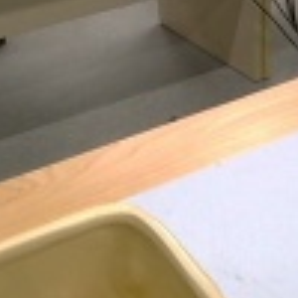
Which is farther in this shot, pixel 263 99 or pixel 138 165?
pixel 263 99

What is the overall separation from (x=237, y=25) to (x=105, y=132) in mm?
508

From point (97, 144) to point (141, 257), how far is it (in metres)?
1.41

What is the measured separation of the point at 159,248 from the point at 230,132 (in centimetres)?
30.5

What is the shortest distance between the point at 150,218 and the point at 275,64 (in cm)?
170.8

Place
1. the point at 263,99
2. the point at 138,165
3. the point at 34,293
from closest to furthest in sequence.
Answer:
1. the point at 34,293
2. the point at 138,165
3. the point at 263,99

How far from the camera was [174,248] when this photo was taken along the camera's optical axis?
0.694 feet

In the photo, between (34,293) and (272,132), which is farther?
(272,132)

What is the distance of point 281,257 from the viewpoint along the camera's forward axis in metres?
0.36

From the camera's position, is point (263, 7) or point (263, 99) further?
point (263, 7)

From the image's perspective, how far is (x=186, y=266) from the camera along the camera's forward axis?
204 millimetres

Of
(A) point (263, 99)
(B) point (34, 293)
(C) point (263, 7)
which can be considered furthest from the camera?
(C) point (263, 7)

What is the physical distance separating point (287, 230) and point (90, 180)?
6.18 inches

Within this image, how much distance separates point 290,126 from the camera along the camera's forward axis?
51.1 centimetres

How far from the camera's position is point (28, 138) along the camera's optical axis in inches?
66.46

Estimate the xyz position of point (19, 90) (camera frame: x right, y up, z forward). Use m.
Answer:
(-0.379, 0.173, 1.920)

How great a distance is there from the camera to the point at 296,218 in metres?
0.39

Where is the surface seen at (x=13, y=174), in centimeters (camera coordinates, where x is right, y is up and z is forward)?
(-31.8, -5.8, 155.5)

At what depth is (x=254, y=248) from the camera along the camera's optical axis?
368mm

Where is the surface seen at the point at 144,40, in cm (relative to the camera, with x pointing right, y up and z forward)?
(-1.2, 36.5, 215.5)

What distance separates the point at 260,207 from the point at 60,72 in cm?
165.9

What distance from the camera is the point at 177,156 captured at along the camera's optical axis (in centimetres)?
49.0

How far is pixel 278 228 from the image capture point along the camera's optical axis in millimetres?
381
